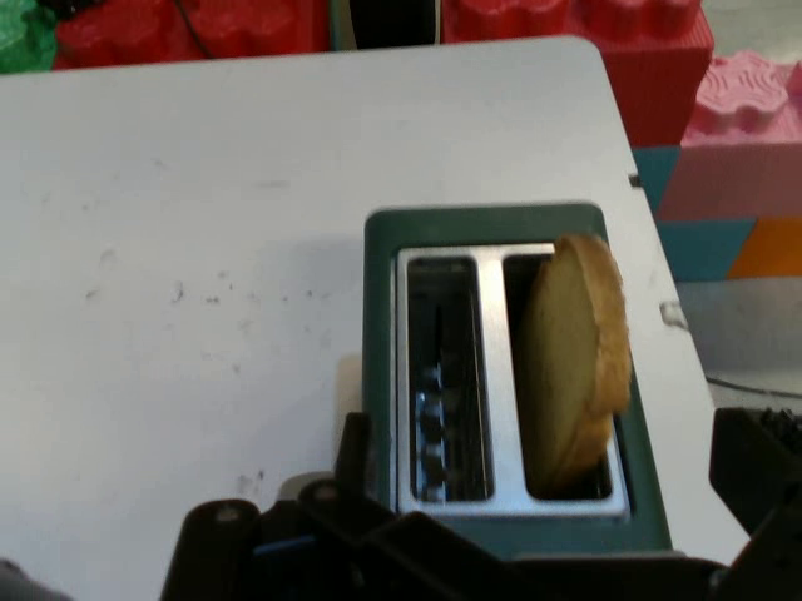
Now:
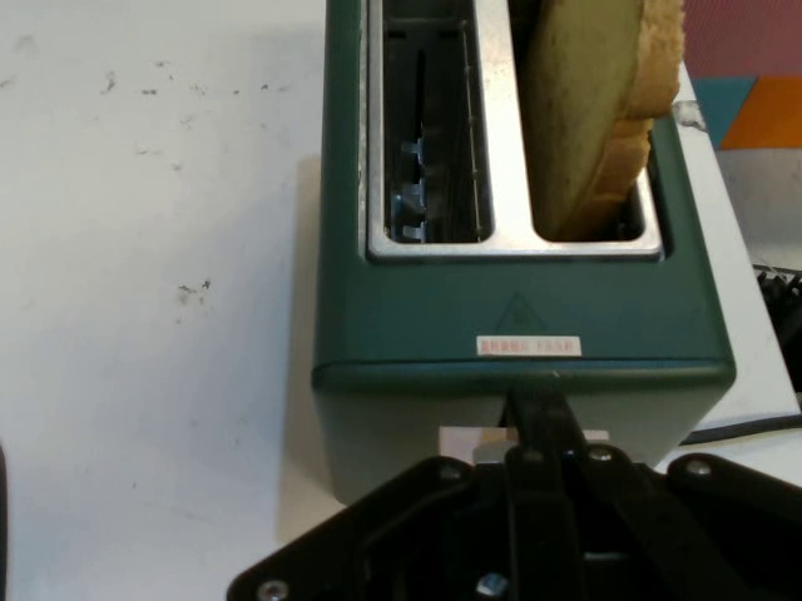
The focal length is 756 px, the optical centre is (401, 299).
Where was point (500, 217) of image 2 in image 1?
[500, 481]
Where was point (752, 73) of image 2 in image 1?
[750, 216]
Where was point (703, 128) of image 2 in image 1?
[686, 327]
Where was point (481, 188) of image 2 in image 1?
[486, 447]
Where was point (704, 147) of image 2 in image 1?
[687, 346]
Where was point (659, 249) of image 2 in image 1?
[625, 509]
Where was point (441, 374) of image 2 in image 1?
out of view
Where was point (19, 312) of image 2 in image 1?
[104, 504]
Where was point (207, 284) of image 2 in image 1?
[261, 474]
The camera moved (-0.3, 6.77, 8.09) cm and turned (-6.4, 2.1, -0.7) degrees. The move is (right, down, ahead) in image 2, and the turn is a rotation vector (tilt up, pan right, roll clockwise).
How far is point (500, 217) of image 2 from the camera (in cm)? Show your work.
Same point in image 1: (500, 481)
Lens distortion: small
Without the rotation = (500, 481) rotated by (6.4, -2.1, 0.7) degrees = (469, 394)
Disparity in y = 394 - 217 = 177 px
Pixels from centre = 394 - 299 = 95 px
Depth = (focal length * move down - pixels from centre * move ahead) / disparity = (756 * 6.77 - 95 * 8.09) / 177 = (5118.12 - 768.55) / 177 = 4349.57 / 177 = 24.6 cm
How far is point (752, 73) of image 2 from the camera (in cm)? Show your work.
Same point in image 1: (750, 216)
Lens distortion: small
Without the rotation = (750, 216) rotated by (6.4, -2.1, 0.7) degrees = (724, 135)
Disparity in y = 135 - 73 = 62 px
Pixels from centre = 135 - 299 = -164 px
Depth = (focal length * move down - pixels from centre * move ahead) / disparity = (756 * 6.77 - (-164) * 8.09) / 62 = (5118.12 - (-1326.76)) / 62 = 6444.88 / 62 = 103.9 cm
